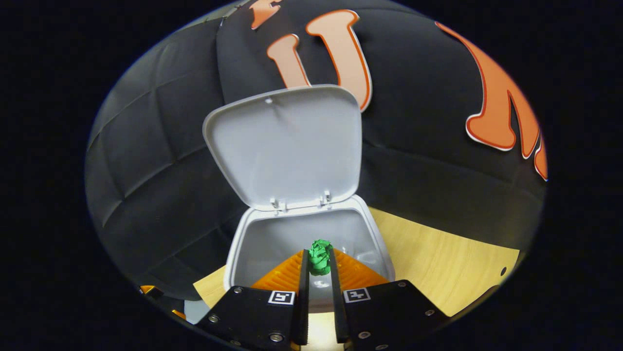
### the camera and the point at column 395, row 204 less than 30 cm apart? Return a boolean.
false

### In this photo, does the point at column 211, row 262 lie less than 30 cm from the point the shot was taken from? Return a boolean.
false

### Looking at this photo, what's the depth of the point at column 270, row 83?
The point at column 270, row 83 sits about 26.5 cm away.

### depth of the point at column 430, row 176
Somewhere near 30.2 cm.

